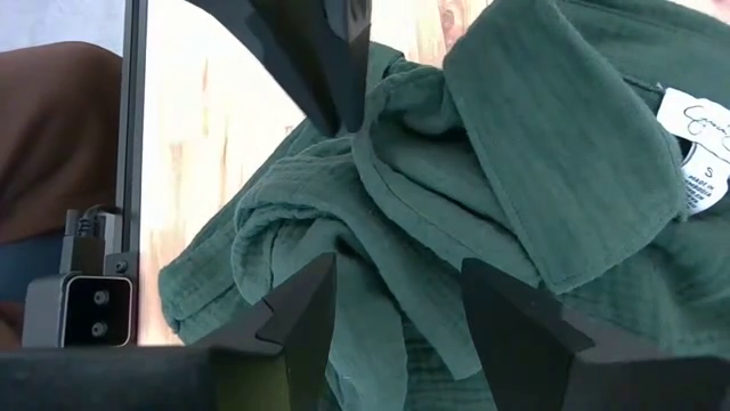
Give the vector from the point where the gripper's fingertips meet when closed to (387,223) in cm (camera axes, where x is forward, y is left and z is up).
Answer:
(4.4, 0.2, 1.2)

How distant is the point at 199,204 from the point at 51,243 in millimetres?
462

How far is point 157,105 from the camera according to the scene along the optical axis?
0.911 feet

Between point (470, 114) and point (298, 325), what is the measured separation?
0.110 m

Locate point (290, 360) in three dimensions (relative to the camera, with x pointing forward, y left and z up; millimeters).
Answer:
(61, 13, -25)

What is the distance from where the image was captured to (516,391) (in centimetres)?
7.6

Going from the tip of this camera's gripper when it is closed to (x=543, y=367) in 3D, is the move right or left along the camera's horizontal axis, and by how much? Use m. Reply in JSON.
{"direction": "right", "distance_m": 0.022}

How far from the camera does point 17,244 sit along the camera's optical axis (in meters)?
0.523

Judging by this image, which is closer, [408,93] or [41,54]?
[408,93]

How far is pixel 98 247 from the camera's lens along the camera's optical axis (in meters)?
0.232

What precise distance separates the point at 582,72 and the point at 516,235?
0.062 metres

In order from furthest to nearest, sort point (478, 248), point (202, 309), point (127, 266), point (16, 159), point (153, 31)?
point (16, 159) → point (153, 31) → point (127, 266) → point (202, 309) → point (478, 248)

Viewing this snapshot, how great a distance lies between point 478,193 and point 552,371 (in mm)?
88

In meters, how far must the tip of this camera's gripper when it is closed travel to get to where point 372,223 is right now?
0.045

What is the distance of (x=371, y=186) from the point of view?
152 millimetres

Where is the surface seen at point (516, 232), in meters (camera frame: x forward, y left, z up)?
(0.137, -0.056, -0.009)

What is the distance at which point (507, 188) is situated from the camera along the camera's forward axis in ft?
0.453

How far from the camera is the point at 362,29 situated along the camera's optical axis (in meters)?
0.124

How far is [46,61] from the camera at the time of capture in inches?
19.52

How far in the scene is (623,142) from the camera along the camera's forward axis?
0.408ft

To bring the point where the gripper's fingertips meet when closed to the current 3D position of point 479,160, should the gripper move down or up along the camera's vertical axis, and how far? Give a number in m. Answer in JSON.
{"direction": "up", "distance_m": 0.037}

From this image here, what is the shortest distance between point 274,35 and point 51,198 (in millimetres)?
579

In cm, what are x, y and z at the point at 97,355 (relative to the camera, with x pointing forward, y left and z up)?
(3.4, 2.5, -1.4)

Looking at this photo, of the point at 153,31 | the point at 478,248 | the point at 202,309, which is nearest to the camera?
the point at 478,248

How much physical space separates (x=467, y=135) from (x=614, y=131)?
2.07 inches

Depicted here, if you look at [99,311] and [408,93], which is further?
[99,311]

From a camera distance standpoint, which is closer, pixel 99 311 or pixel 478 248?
pixel 478 248
